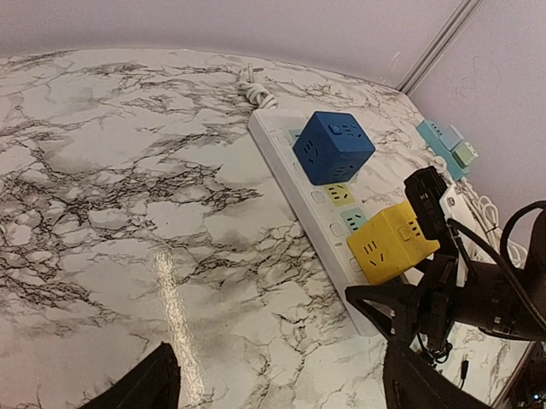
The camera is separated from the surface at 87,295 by 194 millimetres.
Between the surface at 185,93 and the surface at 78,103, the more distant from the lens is the surface at 185,93.
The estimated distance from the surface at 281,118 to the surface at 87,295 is 307 millimetres.
